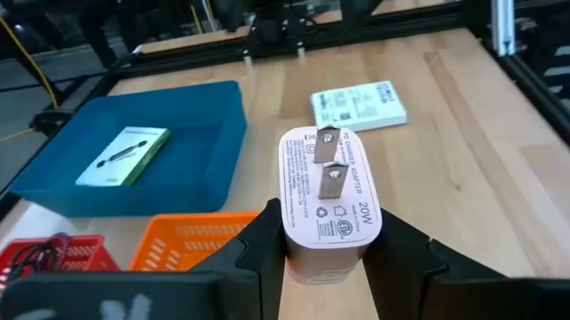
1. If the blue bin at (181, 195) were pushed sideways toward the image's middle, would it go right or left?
right
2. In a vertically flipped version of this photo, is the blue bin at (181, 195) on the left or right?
left
